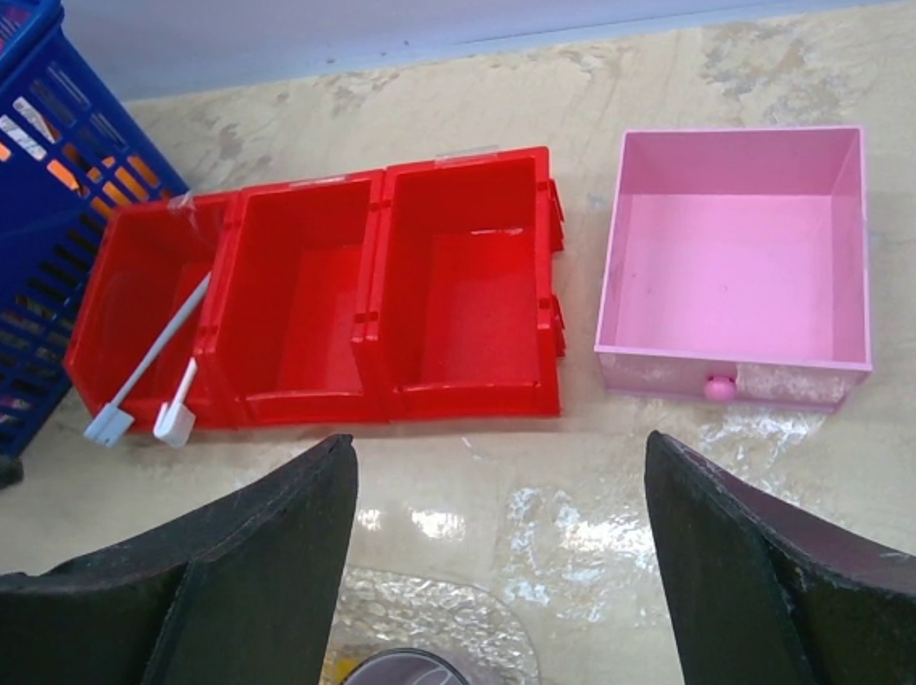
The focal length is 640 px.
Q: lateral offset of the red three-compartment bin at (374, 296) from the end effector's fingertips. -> From here, 84 millimetres left.
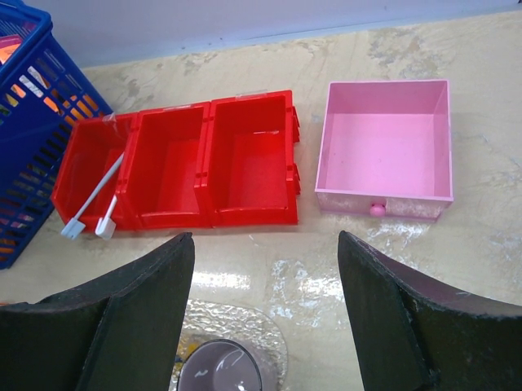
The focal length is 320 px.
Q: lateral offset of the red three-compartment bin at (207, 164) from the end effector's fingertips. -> From here, 78 millimetres left.
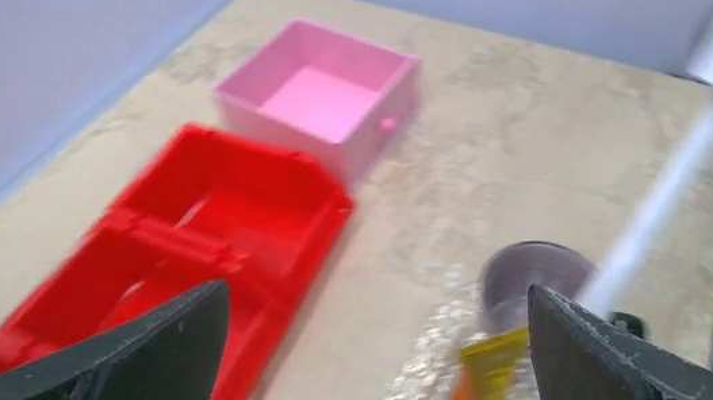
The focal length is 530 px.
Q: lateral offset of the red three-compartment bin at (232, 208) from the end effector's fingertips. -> From here, 168 millimetres left.
